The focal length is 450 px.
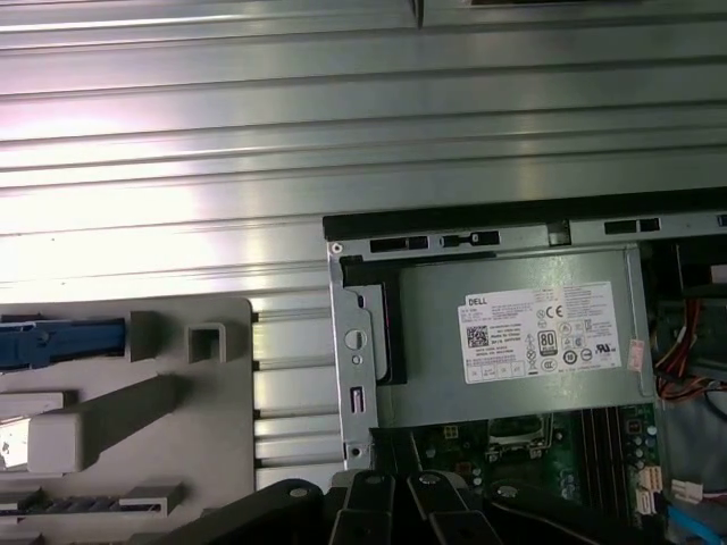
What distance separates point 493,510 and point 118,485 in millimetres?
357

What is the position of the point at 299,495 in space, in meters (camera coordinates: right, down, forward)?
(-0.014, 0.049, 0.100)

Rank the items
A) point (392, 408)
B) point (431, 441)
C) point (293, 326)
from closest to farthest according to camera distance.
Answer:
point (392, 408)
point (431, 441)
point (293, 326)

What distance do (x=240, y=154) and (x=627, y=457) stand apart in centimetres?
39.7

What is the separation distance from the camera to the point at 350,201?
379mm

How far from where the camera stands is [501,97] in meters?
0.39

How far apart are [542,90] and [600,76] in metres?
0.05

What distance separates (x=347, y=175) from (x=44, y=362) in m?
0.25

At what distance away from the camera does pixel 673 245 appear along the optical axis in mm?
223

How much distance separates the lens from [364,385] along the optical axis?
199mm

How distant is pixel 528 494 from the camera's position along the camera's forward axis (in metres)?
0.10

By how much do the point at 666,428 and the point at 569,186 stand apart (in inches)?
8.58

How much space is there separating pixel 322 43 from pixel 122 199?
8.51 inches

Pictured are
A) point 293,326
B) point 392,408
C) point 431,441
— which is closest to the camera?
point 392,408

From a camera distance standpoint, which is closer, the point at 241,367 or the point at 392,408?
the point at 392,408

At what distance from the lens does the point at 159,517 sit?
332mm

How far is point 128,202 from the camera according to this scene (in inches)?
14.74

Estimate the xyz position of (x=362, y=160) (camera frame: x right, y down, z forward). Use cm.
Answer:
(0.0, -10.0, 38.2)

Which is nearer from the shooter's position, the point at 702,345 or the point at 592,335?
the point at 592,335

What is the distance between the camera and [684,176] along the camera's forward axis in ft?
1.28

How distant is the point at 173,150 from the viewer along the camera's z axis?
37.8 centimetres

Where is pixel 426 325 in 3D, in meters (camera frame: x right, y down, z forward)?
(0.030, 0.022, 0.215)

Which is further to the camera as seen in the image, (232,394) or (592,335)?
(232,394)
